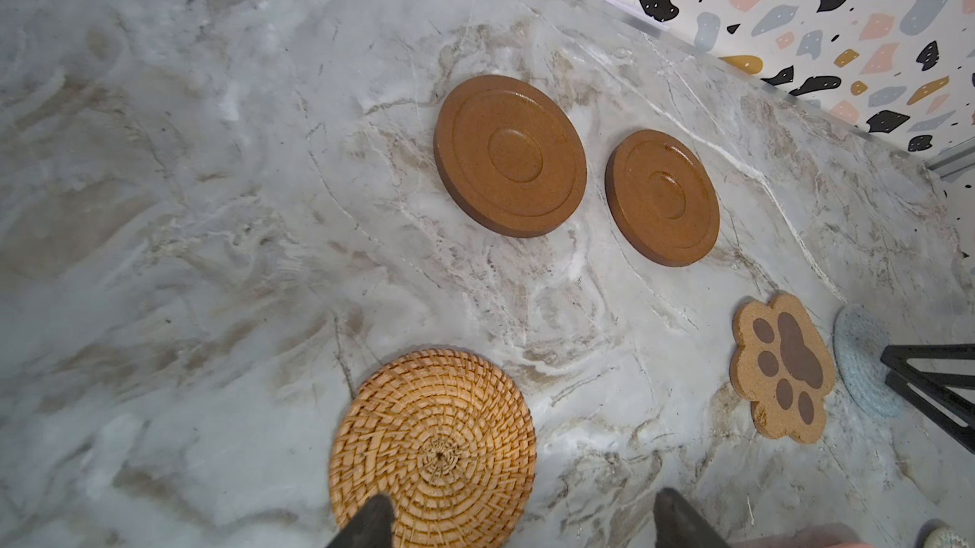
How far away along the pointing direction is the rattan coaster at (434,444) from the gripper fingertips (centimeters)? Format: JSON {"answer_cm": 7.9}
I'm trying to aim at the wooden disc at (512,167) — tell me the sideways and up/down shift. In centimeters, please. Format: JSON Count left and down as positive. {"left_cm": 0.7, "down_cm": -4.9}
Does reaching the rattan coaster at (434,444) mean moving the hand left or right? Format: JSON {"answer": "left"}
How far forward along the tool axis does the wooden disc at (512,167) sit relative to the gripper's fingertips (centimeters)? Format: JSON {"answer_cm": 20.0}
